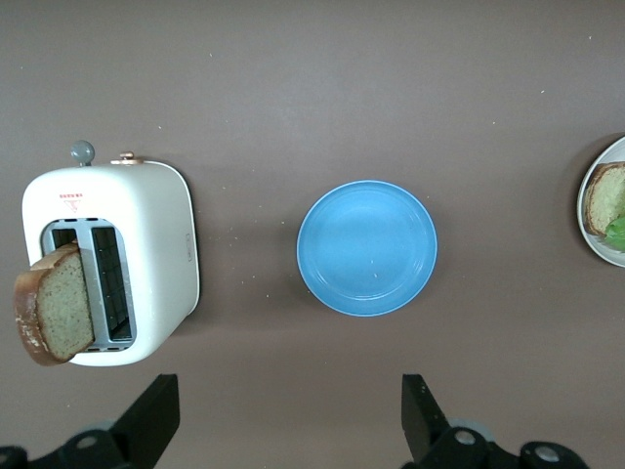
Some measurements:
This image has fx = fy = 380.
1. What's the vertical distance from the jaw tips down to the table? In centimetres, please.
39.8 centimetres
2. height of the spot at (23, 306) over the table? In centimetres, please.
23.0 centimetres
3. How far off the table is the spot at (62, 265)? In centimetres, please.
18.4 centimetres
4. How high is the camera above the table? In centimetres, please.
54.5 centimetres
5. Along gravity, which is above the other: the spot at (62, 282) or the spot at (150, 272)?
the spot at (62, 282)
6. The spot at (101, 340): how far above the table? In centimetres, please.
15.9 centimetres
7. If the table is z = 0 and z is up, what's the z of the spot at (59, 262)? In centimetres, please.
18.6 centimetres
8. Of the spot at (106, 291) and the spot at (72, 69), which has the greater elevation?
the spot at (106, 291)
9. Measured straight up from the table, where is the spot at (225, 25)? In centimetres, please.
0.0 centimetres
